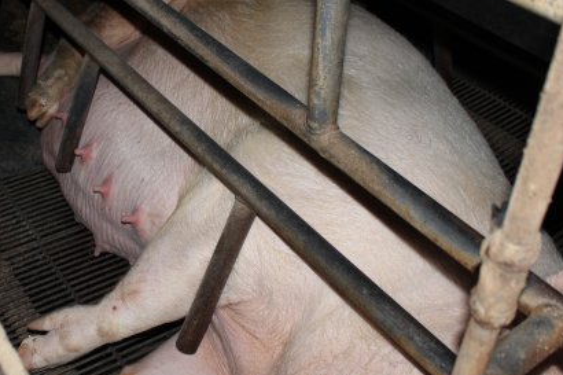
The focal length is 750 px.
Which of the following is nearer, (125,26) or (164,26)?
(164,26)

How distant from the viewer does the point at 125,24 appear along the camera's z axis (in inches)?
93.0

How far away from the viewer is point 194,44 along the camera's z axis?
1.28 metres

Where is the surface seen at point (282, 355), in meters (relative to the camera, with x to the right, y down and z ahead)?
(0.00, 0.37, 1.68)

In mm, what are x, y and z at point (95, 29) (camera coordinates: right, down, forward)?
(-602, -511, 2370)

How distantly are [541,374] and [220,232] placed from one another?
739 mm

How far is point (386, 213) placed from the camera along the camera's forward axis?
160 centimetres

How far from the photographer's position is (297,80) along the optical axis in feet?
6.01

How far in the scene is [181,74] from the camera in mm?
2083

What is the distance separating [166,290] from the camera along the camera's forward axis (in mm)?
1780

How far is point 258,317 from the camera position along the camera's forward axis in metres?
1.72

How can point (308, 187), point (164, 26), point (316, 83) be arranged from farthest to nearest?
point (308, 187) > point (164, 26) > point (316, 83)

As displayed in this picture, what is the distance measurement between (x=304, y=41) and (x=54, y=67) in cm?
90

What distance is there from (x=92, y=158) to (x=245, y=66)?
1.09 metres

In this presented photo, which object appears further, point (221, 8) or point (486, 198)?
point (221, 8)

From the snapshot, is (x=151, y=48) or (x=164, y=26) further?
(x=151, y=48)

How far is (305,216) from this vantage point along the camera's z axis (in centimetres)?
166

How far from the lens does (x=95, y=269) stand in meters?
2.34

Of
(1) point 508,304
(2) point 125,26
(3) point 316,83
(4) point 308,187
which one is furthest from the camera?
(2) point 125,26

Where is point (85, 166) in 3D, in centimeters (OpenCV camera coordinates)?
(-59, -6, 222)

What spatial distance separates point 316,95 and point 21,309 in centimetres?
146

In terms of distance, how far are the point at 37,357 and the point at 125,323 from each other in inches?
10.5

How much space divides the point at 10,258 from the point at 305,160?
1.14m
